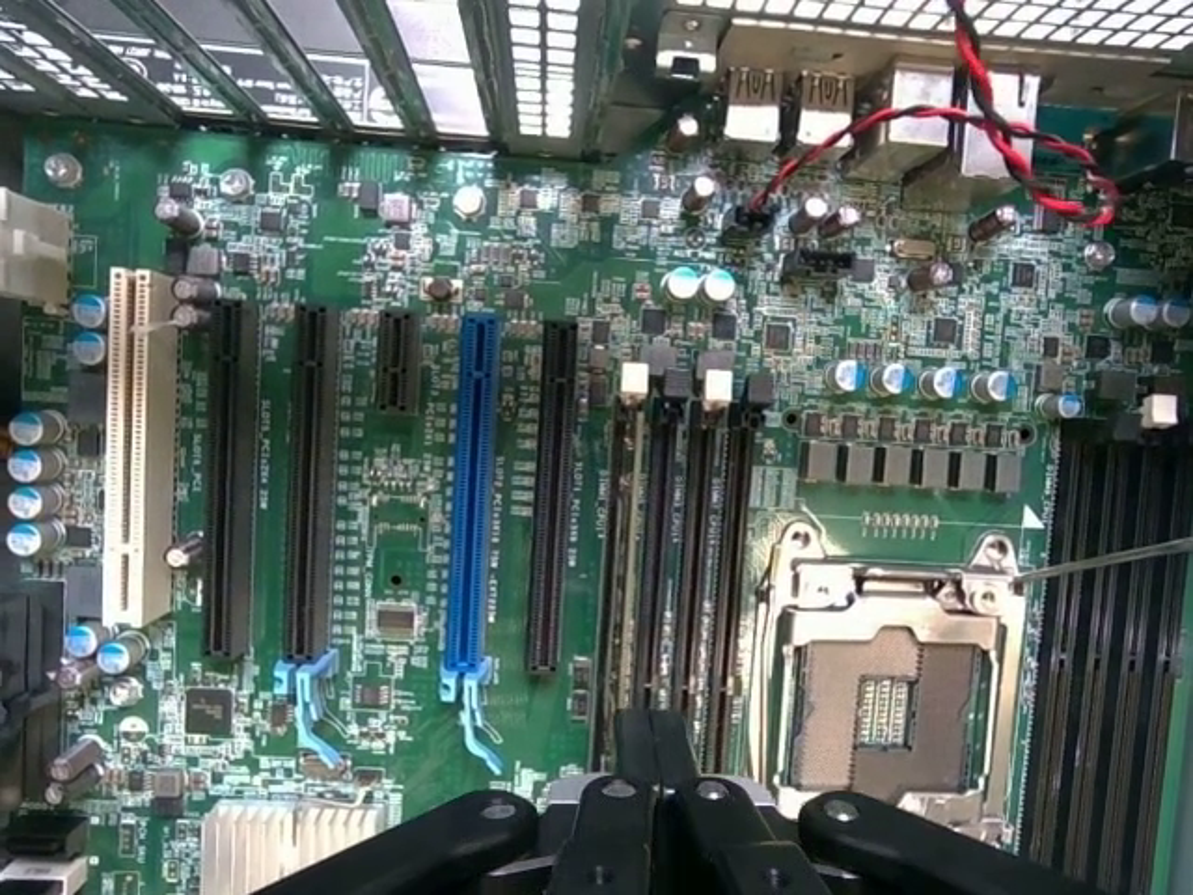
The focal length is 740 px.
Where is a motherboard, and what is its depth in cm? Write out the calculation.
Location: (453, 457)
Endpoints: (43, 507), (1049, 545)
Apparent size = √((1049 - 43)² + (545 - 507)²) = 1007 px
Physical size ≈ 26.9 cm
Depth = focal length × physical size / apparent size = 740 × 26.9 / 1007 = 19.8 cm
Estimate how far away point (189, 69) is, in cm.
15.2
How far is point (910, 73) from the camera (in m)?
0.166
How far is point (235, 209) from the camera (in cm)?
18.6
